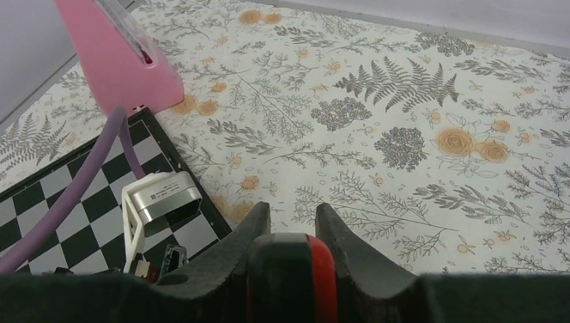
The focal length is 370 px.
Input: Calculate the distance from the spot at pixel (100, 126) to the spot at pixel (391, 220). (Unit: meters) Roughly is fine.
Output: Just about 0.42 m.
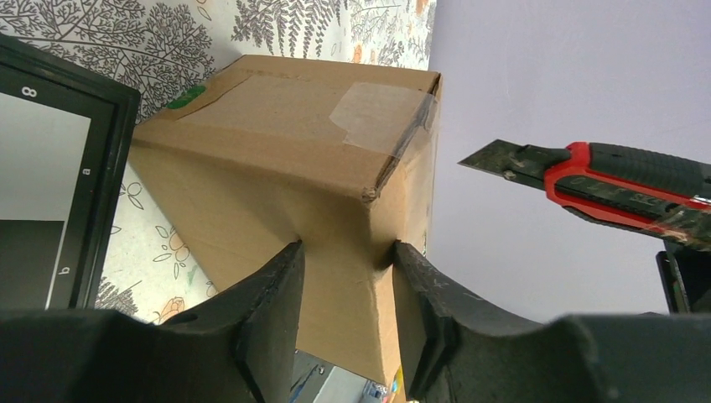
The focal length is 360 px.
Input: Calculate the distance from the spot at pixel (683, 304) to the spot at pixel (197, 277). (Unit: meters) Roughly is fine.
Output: Just about 0.25 m.
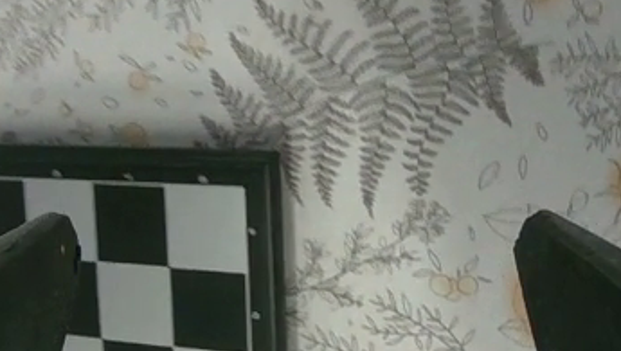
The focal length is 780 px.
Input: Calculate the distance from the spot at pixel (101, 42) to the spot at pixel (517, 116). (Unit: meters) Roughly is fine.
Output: Just about 0.18 m.
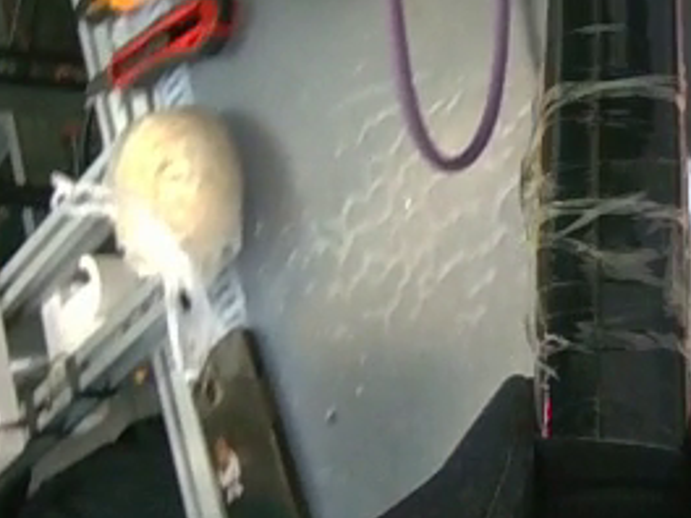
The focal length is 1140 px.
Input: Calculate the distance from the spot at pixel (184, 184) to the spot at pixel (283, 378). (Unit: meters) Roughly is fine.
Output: Just about 0.13 m.
